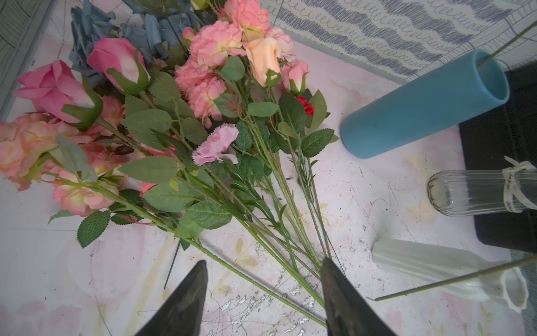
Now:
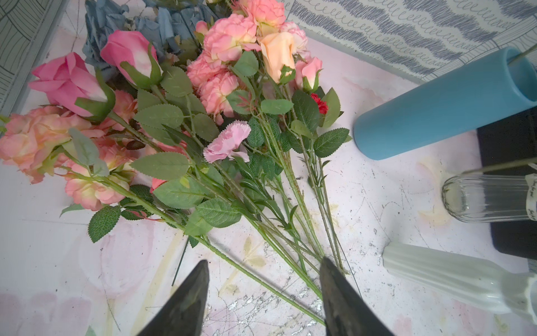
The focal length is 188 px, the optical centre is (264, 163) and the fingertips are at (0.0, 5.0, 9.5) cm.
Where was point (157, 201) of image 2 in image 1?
[147, 205]
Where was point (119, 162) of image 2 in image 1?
[108, 167]
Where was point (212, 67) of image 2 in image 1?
[199, 72]
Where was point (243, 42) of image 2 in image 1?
[229, 47]
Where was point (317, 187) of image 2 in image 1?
[306, 187]
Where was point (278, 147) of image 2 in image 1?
[267, 149]
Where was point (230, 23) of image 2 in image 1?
[216, 30]
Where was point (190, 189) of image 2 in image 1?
[180, 192]
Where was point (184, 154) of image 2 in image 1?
[173, 158]
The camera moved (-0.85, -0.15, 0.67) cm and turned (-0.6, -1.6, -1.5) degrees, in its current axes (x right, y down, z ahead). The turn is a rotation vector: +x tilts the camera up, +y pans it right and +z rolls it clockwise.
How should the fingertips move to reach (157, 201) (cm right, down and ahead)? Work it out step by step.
In image 1: (147, 205)
Lens distortion: small
Without the rotation = (147, 205) rotated by (0.6, 1.6, 1.5) degrees = (153, 199)
Parallax in x = 153 − 157 = -4 px, too small to triangulate
Depth ≈ 24.6 cm
Right of the camera ≈ -14.0 cm
Down from the camera ≈ 4.7 cm
Offset = (right, down, depth) − fingertips = (-14.0, 4.7, 24.6) − (0.0, 5.0, 9.5) = (-14.0, -0.3, 15.1) cm
If I closed now, would that point be between the fingertips? no
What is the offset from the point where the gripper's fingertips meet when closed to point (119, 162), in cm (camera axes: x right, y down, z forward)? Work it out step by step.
In image 1: (108, 167)
Lens distortion: small
Without the rotation = (108, 167) rotated by (0.6, 1.6, 1.5) degrees = (117, 161)
Parallax in x = 117 − 119 = -2 px, too small to triangulate
Depth ≈ 22.0 cm
Right of the camera = (x − centre x) × depth / focal length = (119 − 264) × 22.0 / 188 = -17.0 cm
Down from the camera = (y − centre y) × depth / focal length = (162 − 163) × 22.0 / 188 = -0.1 cm
Offset = (right, down, depth) − fingertips = (-17.0, -0.1, 22.0) − (0.0, 5.0, 9.5) = (-17.0, -5.1, 12.5) cm
If I closed now, would that point be between the fingertips? no
